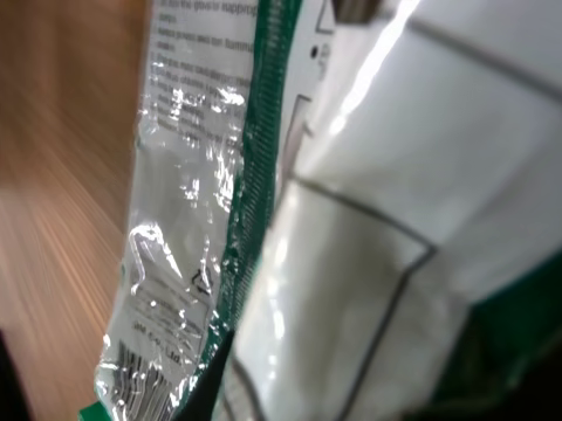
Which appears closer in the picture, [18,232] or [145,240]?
[145,240]

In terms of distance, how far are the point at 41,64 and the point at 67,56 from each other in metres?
0.04

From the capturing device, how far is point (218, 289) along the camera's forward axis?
0.381 ft

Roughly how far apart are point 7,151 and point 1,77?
0.06 m

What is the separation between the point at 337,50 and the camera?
8.0 centimetres

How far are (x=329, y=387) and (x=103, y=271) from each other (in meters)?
0.14

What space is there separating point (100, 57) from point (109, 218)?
0.07 metres

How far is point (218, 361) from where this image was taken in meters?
0.07

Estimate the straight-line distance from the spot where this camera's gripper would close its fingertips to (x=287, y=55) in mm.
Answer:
73

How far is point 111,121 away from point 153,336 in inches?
3.49

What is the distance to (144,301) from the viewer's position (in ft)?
0.48

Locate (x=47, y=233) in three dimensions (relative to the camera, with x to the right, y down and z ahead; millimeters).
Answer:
(-147, 14, 230)

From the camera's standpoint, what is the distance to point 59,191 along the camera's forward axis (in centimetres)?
20.6

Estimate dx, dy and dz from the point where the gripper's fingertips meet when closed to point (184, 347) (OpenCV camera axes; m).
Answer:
(-0.028, 0.013, 0.036)

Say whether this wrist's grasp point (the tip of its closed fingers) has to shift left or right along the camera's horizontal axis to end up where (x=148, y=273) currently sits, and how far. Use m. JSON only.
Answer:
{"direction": "left", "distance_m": 0.045}

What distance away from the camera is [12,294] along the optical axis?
31.9 cm

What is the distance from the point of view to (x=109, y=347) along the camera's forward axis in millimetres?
172

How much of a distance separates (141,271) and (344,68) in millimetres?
110

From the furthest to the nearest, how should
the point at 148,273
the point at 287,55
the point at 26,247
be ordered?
the point at 26,247 → the point at 148,273 → the point at 287,55

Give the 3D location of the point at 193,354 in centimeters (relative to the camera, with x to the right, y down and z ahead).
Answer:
(-3.0, 4.9, 12.7)

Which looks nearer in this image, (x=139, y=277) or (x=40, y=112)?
(x=139, y=277)

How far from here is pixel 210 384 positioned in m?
0.07

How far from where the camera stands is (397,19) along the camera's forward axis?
6.9 centimetres

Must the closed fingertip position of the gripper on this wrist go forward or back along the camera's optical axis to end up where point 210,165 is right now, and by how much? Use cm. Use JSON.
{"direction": "forward", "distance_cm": 2.2}

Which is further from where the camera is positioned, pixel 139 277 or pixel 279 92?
pixel 139 277

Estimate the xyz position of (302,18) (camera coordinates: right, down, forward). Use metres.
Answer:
(0.005, -0.044, 0.086)

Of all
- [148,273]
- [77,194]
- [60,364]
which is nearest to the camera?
[148,273]
